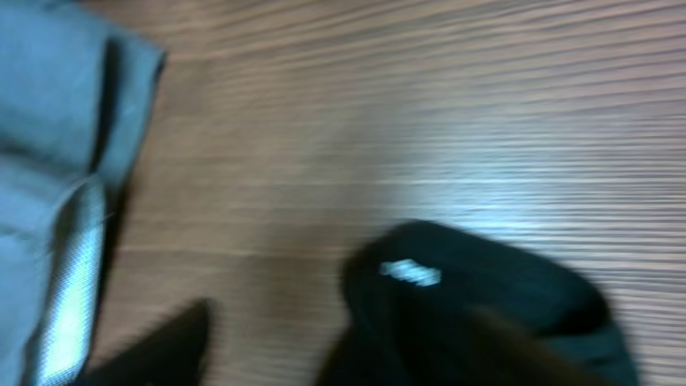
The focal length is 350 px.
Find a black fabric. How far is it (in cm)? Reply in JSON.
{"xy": [411, 343], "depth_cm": 18.3}
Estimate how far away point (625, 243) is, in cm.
17.6
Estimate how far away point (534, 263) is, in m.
0.176
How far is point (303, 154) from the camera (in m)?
0.204
